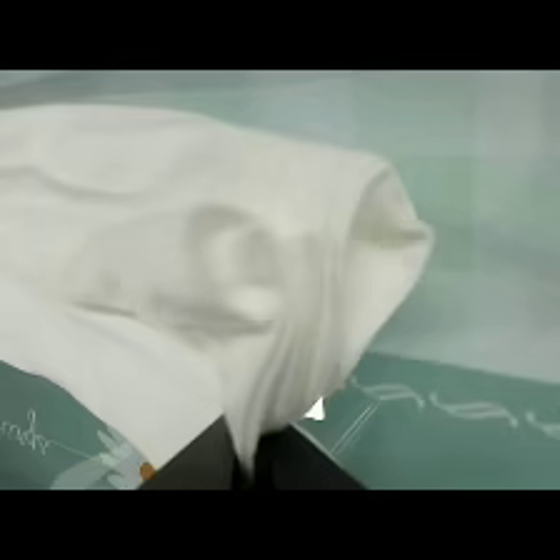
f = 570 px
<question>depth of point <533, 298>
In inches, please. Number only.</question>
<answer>7.7</answer>
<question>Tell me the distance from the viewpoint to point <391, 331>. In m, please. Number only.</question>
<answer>0.233</answer>
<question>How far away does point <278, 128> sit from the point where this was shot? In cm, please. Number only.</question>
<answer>21.4</answer>
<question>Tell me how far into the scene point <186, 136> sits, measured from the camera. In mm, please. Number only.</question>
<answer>228</answer>
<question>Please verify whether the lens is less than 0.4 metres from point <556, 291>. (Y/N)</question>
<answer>Y</answer>
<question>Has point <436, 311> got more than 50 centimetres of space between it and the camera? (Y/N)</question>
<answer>N</answer>
